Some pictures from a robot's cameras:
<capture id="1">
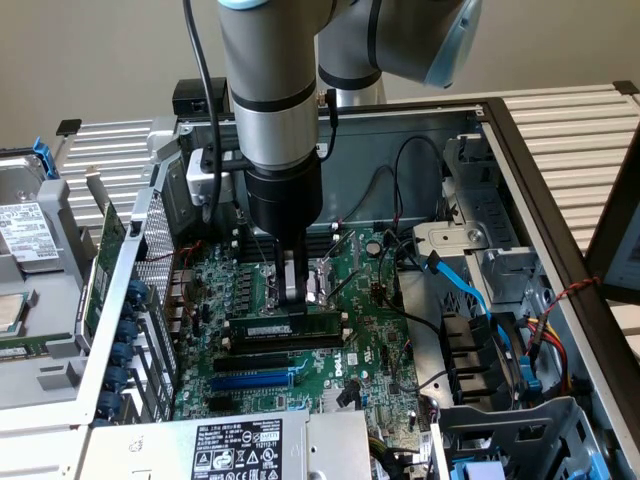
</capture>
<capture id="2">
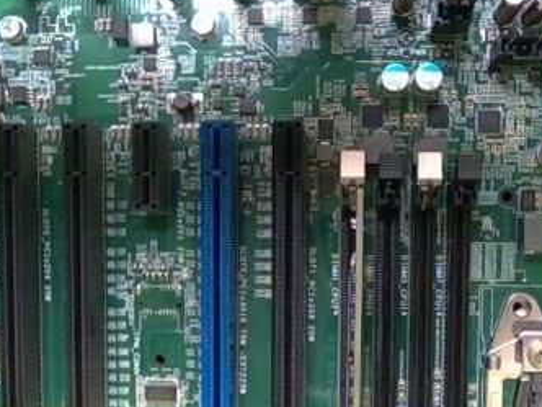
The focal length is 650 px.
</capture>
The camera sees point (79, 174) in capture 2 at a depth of 19.1 centimeters.
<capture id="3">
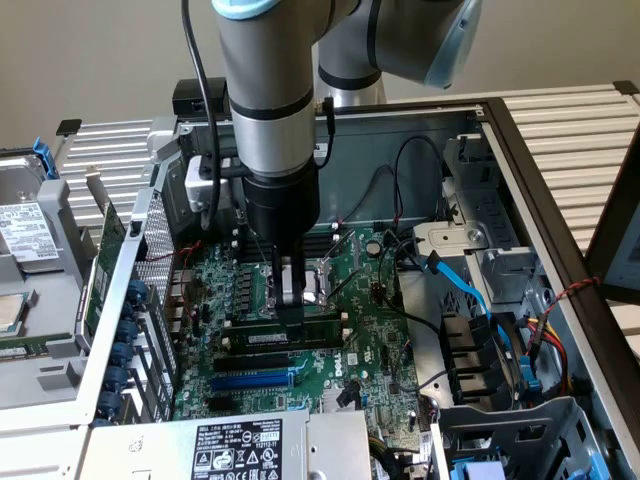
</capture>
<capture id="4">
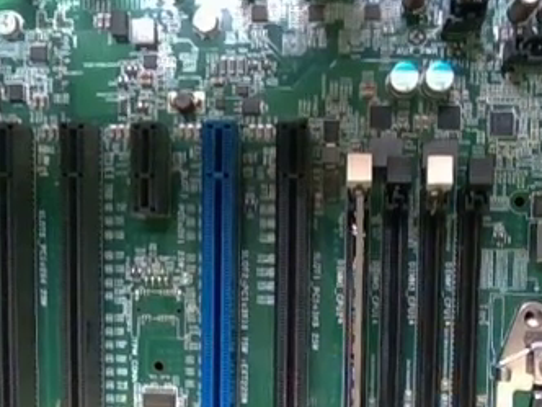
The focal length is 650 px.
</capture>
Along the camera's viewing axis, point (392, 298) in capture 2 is 18.5 centimeters out.
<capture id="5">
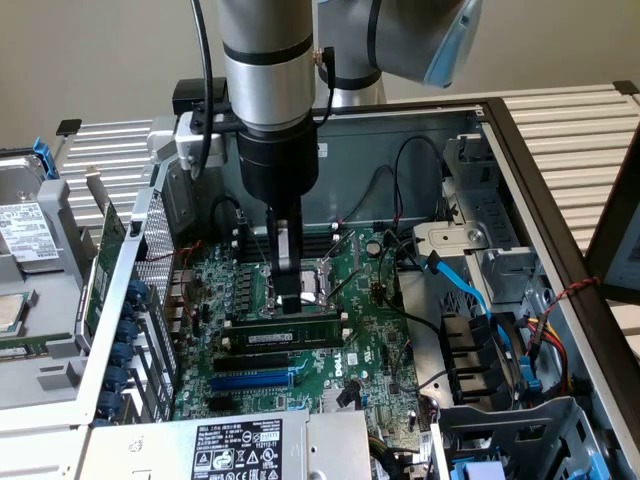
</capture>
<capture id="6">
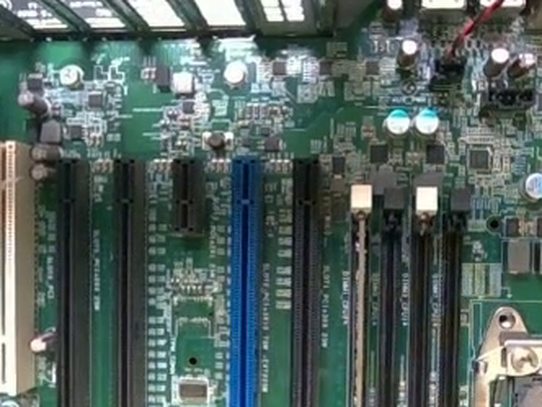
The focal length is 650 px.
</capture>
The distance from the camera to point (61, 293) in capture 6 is 22.2 centimeters.
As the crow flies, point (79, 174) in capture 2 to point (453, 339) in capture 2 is 11.9 centimeters.
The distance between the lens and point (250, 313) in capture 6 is 21.4 centimeters.
